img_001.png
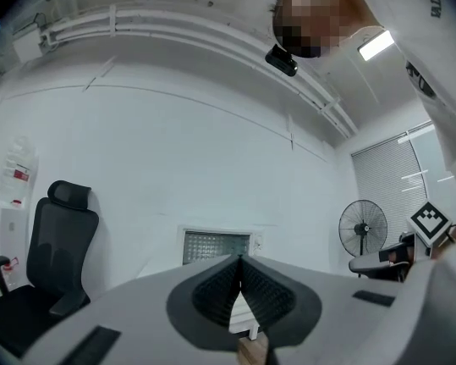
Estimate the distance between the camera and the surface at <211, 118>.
117.0 centimetres.

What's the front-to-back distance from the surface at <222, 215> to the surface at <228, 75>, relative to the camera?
57.8 centimetres.

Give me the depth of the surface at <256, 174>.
116.0 centimetres.

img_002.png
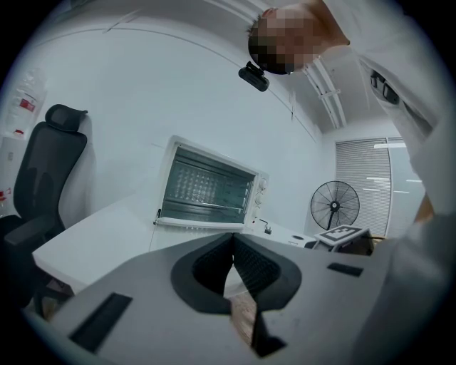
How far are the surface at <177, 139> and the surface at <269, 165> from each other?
90.2 centimetres.

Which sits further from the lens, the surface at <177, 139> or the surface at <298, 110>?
The surface at <298, 110>.

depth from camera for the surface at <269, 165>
99.3 centimetres.

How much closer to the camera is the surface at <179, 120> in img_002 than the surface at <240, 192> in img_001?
45.8 centimetres.

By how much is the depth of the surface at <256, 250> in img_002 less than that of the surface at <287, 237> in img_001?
101.6 centimetres.

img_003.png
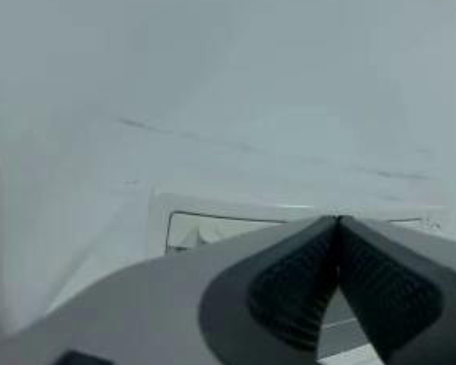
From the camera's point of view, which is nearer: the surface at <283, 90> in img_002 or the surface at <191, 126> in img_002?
The surface at <191, 126> in img_002.

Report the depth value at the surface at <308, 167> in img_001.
152.5 centimetres.

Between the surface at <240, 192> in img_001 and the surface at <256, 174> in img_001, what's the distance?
23.7 centimetres.

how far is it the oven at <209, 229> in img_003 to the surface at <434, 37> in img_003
111.6 centimetres.

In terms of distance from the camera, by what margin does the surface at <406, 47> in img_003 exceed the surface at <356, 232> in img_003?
51.9 centimetres.

